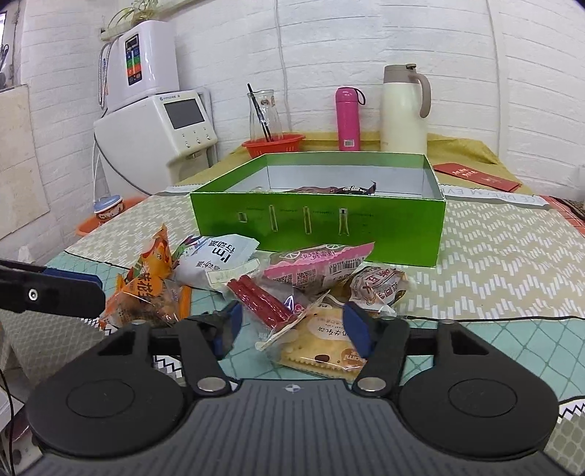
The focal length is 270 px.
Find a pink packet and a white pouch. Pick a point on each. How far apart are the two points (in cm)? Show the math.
Pink packet: at (314, 267), depth ≈ 18.7 cm
White pouch: at (216, 262), depth ≈ 25.2 cm
Offset across the image ≈ 8.8 cm
Depth offset = 25.2 - 18.7 = 6.5 cm
Distance = √(offset across the image² + depth offset²) = √(8.8² + 6.5²) = 10.9 cm
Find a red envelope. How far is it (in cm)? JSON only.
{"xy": [475, 176], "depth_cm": 49.0}
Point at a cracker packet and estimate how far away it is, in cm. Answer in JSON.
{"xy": [322, 348], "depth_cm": 16.5}
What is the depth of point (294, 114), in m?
0.810
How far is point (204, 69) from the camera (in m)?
0.816
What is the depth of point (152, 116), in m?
0.699
